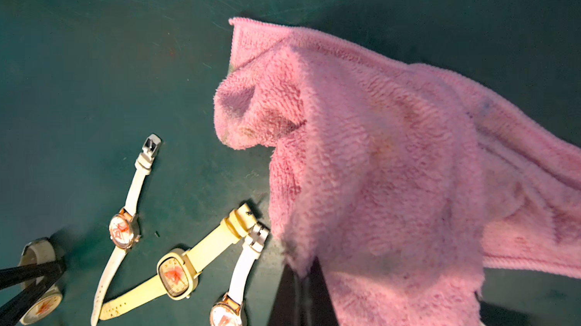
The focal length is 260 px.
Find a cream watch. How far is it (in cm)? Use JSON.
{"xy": [182, 264], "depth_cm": 20.2}
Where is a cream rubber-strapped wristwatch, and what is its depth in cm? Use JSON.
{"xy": [123, 226], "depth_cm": 22.5}
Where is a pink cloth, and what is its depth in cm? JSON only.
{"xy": [506, 193], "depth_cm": 11.9}
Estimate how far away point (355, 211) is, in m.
0.102
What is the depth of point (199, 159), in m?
0.200
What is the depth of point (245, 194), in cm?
18.7
